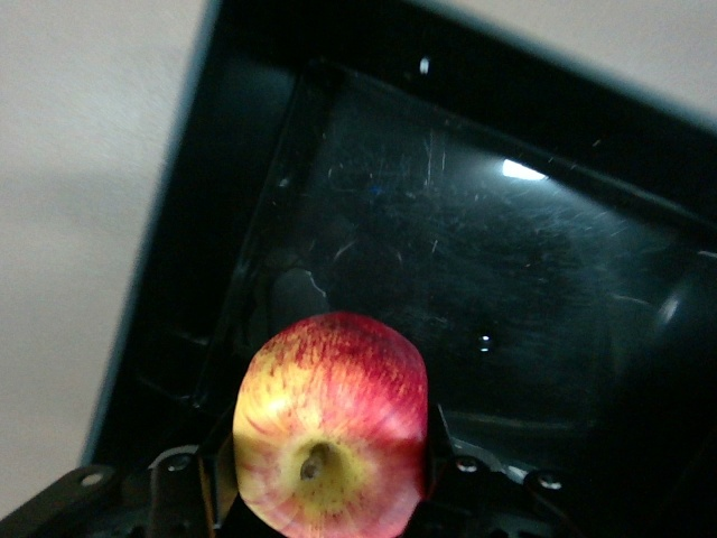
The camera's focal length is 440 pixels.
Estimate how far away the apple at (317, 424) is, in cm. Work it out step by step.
Real size ≈ 5.8 cm
Endpoints: (233, 424), (426, 424)
Size in the image = 426 − 233 = 193 px
Depth = focal length × real size ÷ size in the image = 440 × 5.8 ÷ 193 = 13.2 cm
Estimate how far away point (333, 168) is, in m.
0.238
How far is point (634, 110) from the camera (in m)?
0.136
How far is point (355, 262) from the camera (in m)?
0.248
